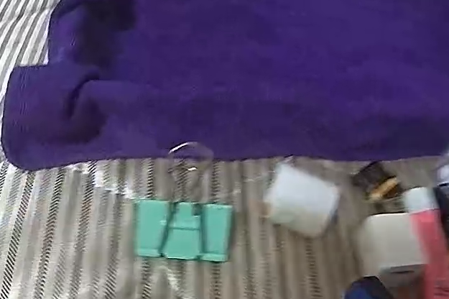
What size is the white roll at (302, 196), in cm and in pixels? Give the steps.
True size ≈ 2.7 cm
Opposite edges: (289, 228), (312, 174)
Size in pixels = √((312 − 289)² + (228 − 174)²) = 59 px
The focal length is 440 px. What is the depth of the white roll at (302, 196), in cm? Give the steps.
Distance = focal length × true size / size in pixels = 440 × 2.7 / 59 = 20.1 cm
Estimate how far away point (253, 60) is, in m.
0.281
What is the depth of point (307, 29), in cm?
31.0
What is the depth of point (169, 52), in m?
0.281
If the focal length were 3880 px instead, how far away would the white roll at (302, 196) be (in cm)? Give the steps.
Distance = focal length × true size / size in pixels = 3880 × 2.7 / 59 = 177.6 cm
